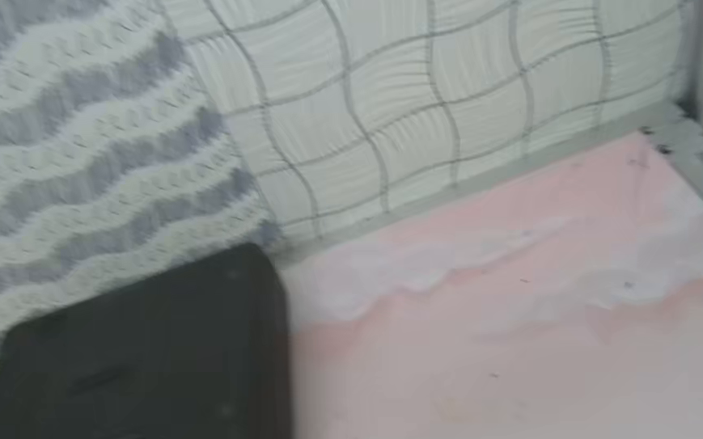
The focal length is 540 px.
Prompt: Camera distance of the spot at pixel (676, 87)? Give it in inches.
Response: 19.7

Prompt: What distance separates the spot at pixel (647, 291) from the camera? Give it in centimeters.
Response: 36.1

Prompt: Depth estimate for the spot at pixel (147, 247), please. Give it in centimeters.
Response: 50.4

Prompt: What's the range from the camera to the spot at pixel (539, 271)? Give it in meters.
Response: 0.404

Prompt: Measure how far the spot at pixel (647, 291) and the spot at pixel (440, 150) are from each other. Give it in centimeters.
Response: 20.9

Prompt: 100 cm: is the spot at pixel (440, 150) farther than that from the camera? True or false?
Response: False

